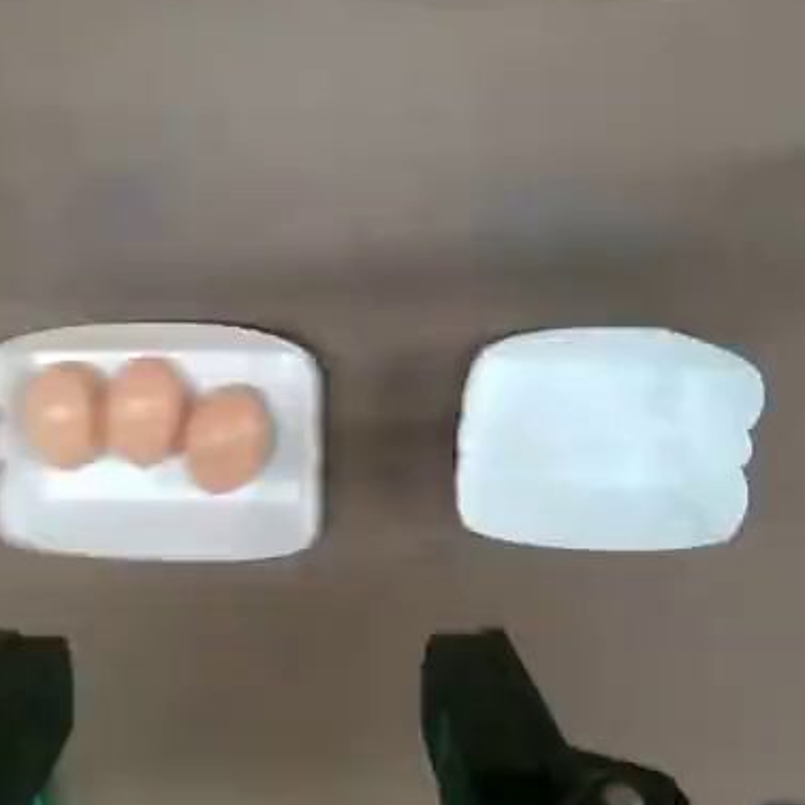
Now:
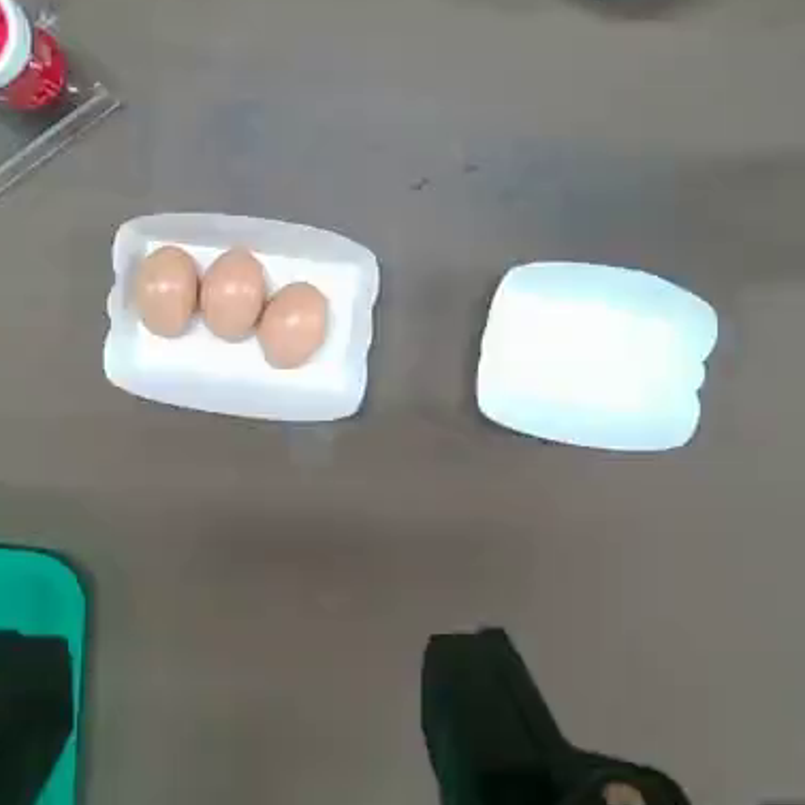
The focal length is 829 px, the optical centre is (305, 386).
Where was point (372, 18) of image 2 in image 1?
[269, 39]
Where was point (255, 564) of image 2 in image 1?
[222, 709]
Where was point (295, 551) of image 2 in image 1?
[267, 691]
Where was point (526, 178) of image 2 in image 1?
[496, 221]
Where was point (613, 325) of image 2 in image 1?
[628, 398]
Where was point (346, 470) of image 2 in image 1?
[314, 597]
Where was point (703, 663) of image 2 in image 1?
[775, 771]
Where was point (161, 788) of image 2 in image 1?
out of view
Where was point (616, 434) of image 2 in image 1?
[642, 531]
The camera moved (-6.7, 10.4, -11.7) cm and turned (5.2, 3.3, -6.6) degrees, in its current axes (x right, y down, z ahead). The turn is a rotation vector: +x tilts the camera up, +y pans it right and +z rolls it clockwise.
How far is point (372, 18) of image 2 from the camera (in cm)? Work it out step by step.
Same point in image 1: (269, 39)
Lens distortion: small
With the camera's turn undone = (269, 39) rotated by (-5.2, -3.3, 6.6) degrees = (258, 119)
Disparity in x = 258 - 372 = -114 px
Pixels from centre = 258 - 305 = -47 px
Depth = (focal length * move right - pixels from centre * move ahead) / disparity = (829 * (-6.7) - (-47) * (-11.7)) / (-114) = (-5554.3 - 549.9) / (-114) = -6104.2 / (-114) = 53.5 cm
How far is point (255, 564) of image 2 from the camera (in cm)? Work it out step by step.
Same point in image 1: (222, 709)
Lens distortion: small
With the camera's turn undone = (222, 709) rotated by (-5.2, -3.3, 6.6) degrees = (126, 787)
Disparity in y = 787 - 564 = 223 px
Pixels from centre = 787 - 386 = 401 px
Depth = (focal length * move down - pixels from centre * move ahead) / disparity = (829 * 10.4 - 401 * (-11.7)) / 223 = (8621.6 - (-4691.7)) / 223 = 13313.3 / 223 = 59.7 cm
